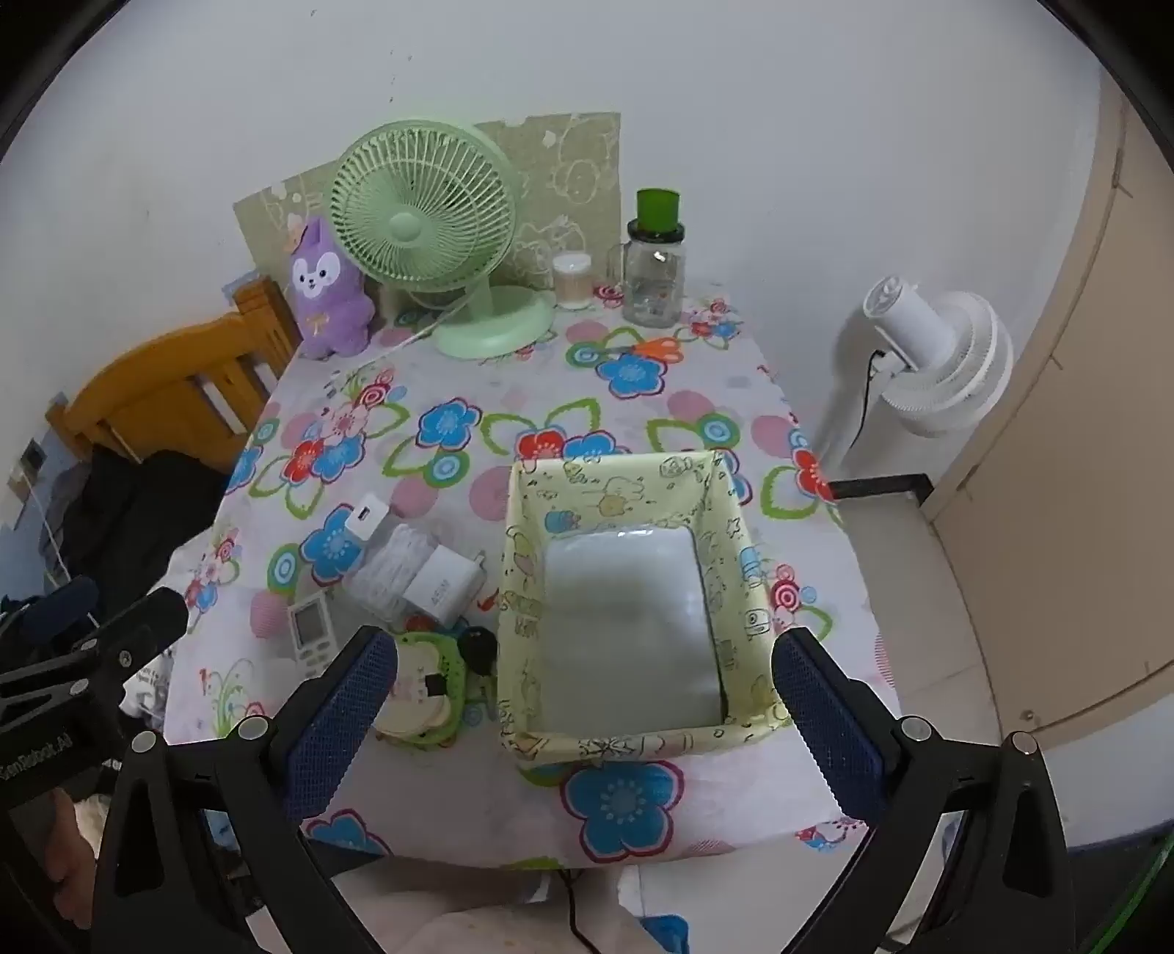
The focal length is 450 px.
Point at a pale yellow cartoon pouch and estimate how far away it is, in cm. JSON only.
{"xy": [613, 492], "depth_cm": 33.7}
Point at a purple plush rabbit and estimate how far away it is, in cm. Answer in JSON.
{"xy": [332, 310], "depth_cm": 53.5}
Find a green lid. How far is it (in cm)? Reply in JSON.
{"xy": [658, 207], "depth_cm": 44.3}
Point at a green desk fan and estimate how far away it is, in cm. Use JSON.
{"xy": [425, 194], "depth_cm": 33.7}
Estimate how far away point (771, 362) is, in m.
0.808
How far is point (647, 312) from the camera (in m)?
0.557
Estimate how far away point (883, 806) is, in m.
0.051
